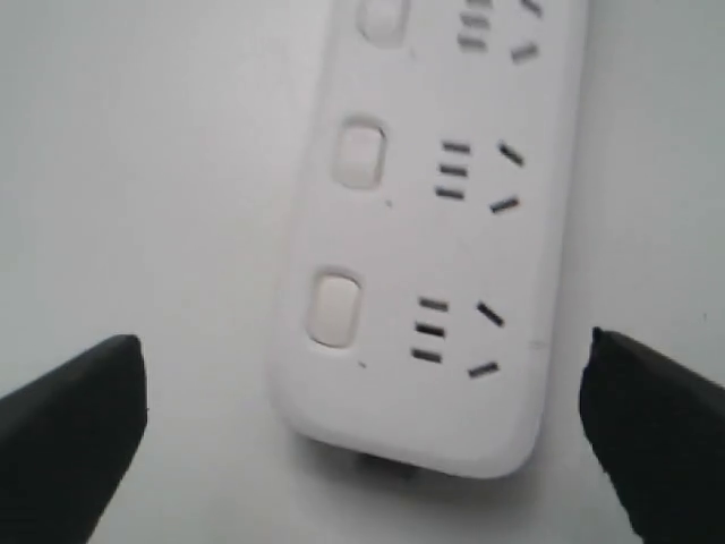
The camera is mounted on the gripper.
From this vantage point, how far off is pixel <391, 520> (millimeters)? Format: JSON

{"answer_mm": 167}

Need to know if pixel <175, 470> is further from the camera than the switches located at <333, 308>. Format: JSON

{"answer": true}

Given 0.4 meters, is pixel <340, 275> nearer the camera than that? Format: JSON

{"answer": true}

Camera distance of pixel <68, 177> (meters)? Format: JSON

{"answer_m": 0.199}

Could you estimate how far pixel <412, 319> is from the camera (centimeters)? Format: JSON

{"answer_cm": 14.6}

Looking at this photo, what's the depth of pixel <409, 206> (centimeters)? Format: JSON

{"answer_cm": 15.3}

